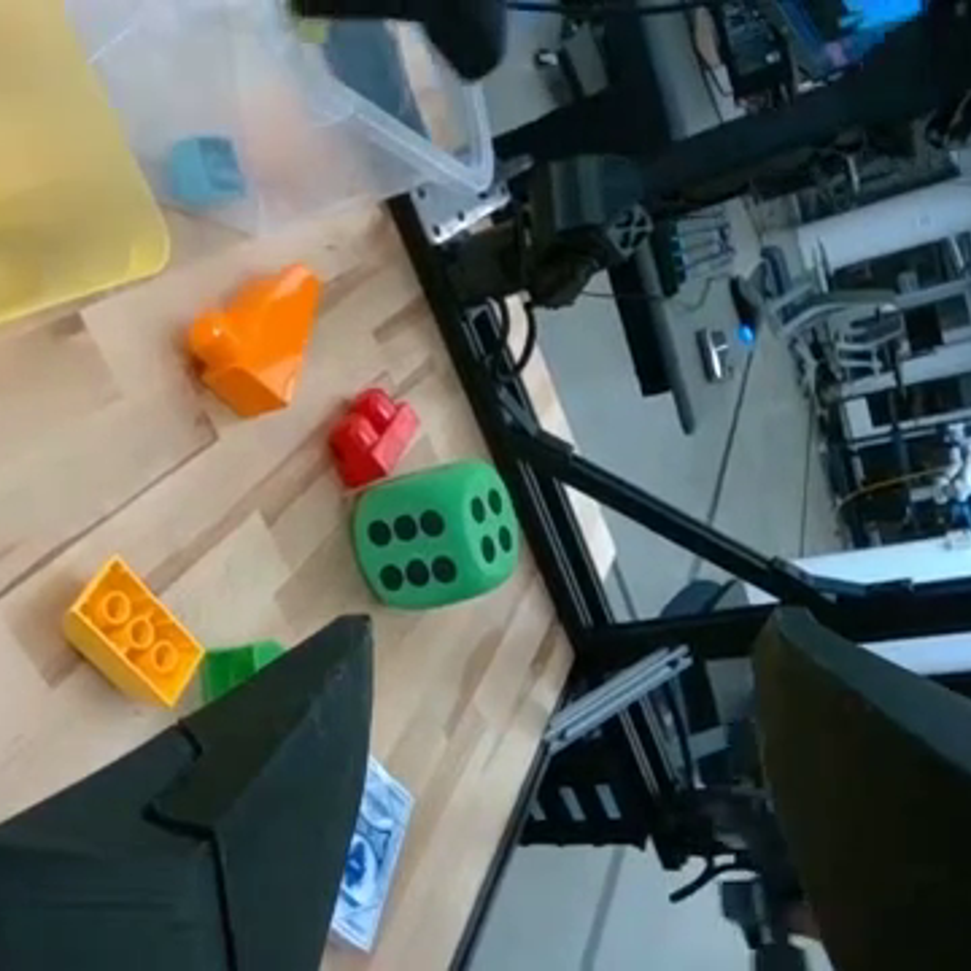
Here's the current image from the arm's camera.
If this photo were flipped horizontally, which side of the blue block located at (209, 184) would the green block located at (435, 516) appear on, left or right?
left
If the camera were centred on the green block located at (435, 516) and should pan to centre the blue block located at (209, 184), which pan direction would be an error, left or right?
right
After rotating the image 180 degrees, would the yellow block located at (125, 629) be shown higher than the blue block located at (209, 184)?
yes
